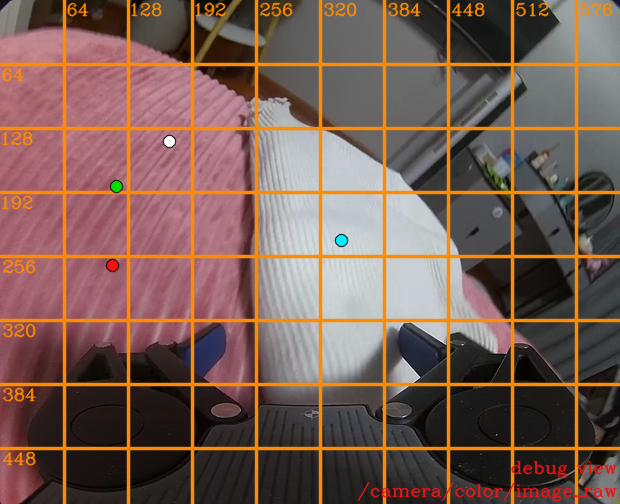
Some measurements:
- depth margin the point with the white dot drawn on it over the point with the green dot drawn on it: 4.1 centimeters.
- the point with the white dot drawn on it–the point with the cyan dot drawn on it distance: 15.0 centimeters.
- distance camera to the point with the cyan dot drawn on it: 17.2 centimeters.
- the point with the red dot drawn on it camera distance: 13.0 centimeters.
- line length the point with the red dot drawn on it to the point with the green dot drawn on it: 5.6 centimeters.
